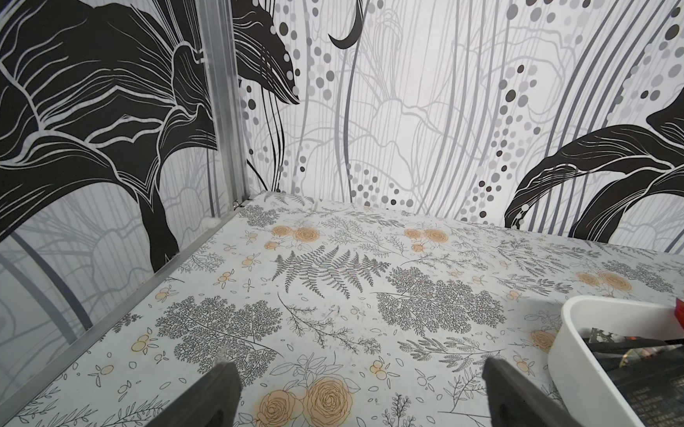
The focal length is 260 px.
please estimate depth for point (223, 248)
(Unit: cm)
37.2
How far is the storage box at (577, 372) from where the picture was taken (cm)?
19.6
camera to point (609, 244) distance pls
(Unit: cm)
45.9
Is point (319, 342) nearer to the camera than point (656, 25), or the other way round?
point (319, 342)
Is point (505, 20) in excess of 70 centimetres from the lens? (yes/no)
No
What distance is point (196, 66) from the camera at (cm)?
41.7
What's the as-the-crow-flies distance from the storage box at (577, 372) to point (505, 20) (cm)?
42.0
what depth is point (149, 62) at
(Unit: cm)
34.4
